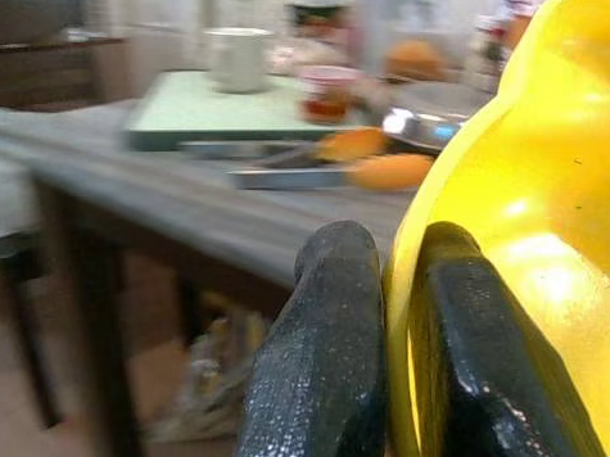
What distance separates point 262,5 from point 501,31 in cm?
53.5

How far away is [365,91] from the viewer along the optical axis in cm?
72.8

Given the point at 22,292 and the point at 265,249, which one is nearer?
the point at 265,249

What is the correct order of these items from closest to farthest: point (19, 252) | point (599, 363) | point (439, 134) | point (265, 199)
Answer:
point (599, 363) → point (265, 199) → point (439, 134) → point (19, 252)

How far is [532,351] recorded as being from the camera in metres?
0.06

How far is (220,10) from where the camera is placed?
3.700ft

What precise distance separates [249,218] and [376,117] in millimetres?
251

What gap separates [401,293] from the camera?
0.250 ft

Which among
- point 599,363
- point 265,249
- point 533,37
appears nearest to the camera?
point 533,37

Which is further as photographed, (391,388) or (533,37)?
(533,37)

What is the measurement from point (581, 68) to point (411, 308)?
0.10 metres

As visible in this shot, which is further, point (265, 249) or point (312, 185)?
point (312, 185)

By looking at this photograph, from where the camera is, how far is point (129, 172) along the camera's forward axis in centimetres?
49.2

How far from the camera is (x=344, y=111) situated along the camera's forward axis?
0.59 m

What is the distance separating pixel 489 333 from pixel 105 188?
0.45 m

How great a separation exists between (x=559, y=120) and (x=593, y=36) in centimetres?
2.2

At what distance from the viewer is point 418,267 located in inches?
3.15

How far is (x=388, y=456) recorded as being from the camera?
69mm

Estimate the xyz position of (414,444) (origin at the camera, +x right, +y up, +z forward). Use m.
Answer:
(0.015, -0.029, 0.069)

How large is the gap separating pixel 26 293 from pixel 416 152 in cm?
78.8

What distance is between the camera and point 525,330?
0.06m

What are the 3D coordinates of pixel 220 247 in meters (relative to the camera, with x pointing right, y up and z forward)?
(-0.060, -0.013, 0.374)

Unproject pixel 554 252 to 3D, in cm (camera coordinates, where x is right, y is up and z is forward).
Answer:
(7.0, -0.7, 14.2)
